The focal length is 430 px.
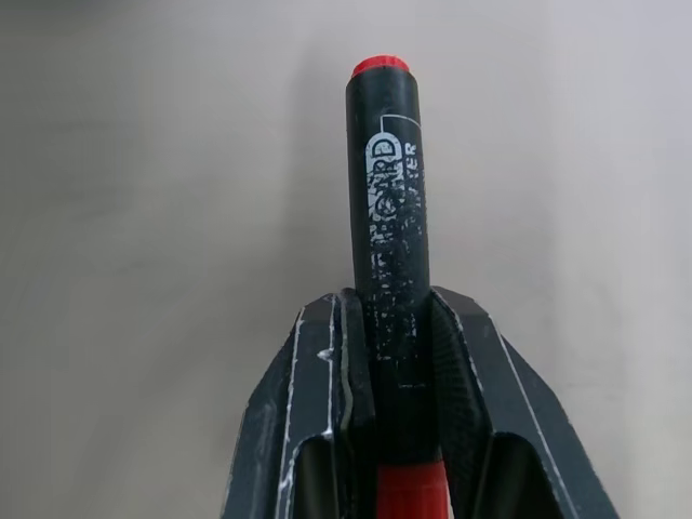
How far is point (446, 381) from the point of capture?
0.240ft

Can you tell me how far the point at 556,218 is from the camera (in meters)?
0.127

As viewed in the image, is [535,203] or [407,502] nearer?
[407,502]

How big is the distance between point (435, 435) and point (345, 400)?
0.090ft

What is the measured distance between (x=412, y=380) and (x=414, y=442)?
1.2cm

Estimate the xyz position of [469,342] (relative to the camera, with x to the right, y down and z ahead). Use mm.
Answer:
(21, 13, 68)

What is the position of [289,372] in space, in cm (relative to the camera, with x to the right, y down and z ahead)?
(-0.8, 1.7, 6.5)

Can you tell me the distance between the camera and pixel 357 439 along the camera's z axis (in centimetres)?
6.2

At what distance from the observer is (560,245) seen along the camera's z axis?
12.5cm

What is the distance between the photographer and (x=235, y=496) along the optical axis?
0.052 meters

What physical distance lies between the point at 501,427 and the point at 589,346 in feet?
0.262

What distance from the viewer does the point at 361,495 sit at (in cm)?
6.4

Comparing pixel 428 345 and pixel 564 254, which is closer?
pixel 428 345

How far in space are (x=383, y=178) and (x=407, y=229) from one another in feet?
0.038

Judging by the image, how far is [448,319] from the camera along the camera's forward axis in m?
0.075

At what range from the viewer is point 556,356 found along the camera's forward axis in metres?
0.117

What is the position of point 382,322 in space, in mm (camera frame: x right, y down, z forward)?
(8, 12, 83)

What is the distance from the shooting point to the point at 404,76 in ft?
0.304

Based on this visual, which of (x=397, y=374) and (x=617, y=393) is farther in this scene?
(x=617, y=393)

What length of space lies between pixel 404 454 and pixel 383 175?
0.180 ft

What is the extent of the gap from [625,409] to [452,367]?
80 millimetres
